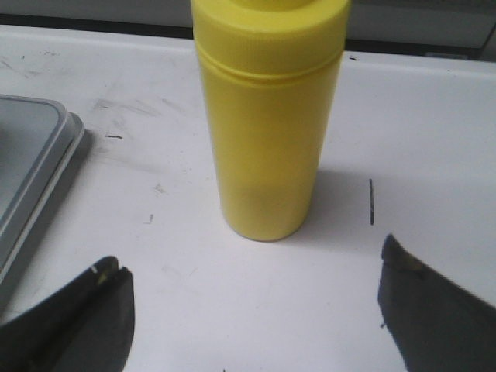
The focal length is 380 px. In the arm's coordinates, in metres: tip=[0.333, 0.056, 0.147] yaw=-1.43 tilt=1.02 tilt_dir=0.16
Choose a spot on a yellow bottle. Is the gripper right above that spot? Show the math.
Yellow bottle: pixel (269, 53)
Going straight down, the gripper lands at: (263, 370)
Offset right in the picture ≈ 0.008 m
Offset up in the picture ≈ 0.072 m
Picture right, in the arm's axes = (cos(yaw), sin(yaw)) = (cos(-1.43), sin(-1.43)) = (0.140, -0.990)
Picture up, in the arm's axes = (-sin(yaw), cos(yaw)) = (0.990, 0.140)
Move = offset right · picture right + offset up · picture up = 0.008 · (0.140, -0.990) + 0.072 · (0.990, 0.140) = (0.072, 0.002) m
New position = tip + move = (0.333, 0.056) + (0.072, 0.002) = (0.405, 0.058) m
Distance to move = √(0.072² + 0.002²) = 0.072 m
Lined up (within 0.02 m)? 0.072 ≥ 0.02, so no
